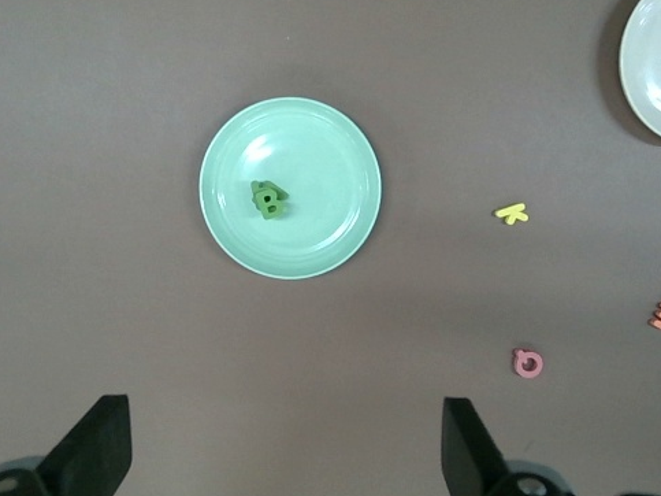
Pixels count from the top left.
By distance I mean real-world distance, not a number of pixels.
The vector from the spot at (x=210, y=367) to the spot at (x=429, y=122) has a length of 39 cm.
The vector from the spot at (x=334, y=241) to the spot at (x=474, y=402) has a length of 27 cm.
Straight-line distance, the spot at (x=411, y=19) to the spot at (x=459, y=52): 7 cm.
